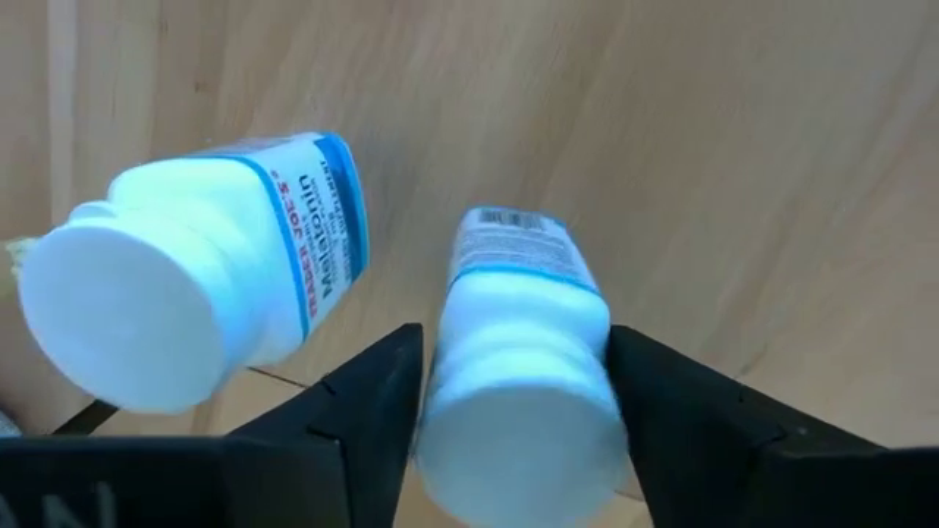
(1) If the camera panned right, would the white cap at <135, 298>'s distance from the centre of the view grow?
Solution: yes
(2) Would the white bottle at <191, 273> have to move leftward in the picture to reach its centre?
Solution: no
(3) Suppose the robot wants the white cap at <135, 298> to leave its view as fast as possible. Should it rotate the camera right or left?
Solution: right
